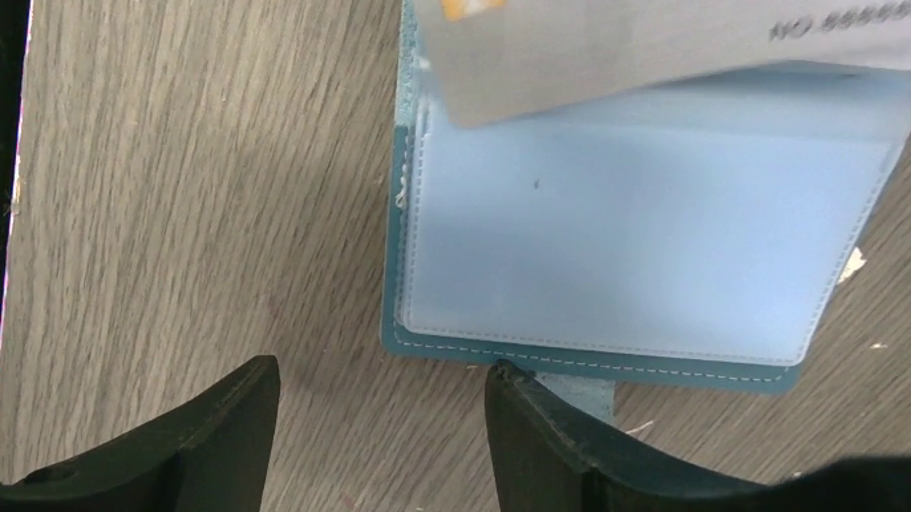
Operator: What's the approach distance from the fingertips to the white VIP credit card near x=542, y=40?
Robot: around 2.0 centimetres
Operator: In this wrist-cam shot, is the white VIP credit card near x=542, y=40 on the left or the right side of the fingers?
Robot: right
